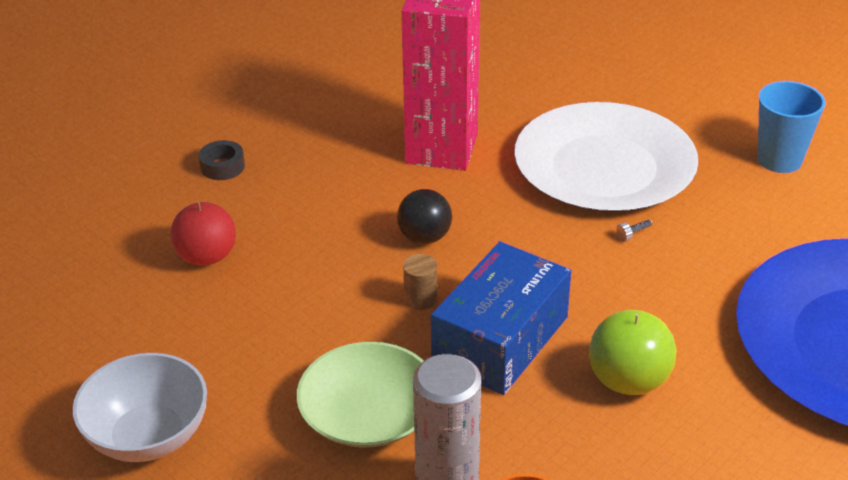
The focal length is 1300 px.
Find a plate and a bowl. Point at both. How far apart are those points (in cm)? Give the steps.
Plate: pixel (606, 156), depth: about 144.2 cm
Bowl: pixel (140, 406), depth: about 116.2 cm
Offset across the image: about 51.7 cm
Depth offset = 144.2 - 116.2 = 28.0 cm
Total distance = sqrt(offset across the image^2 + depth offset^2) = sqrt(51.7^2 + 28.0^2) = 58.8 cm
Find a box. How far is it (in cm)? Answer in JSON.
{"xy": [440, 81], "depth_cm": 136.2}
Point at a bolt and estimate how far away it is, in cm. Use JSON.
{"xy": [628, 230], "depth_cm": 132.4}
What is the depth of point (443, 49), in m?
1.337
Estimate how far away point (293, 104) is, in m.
1.536
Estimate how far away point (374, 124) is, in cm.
150.2
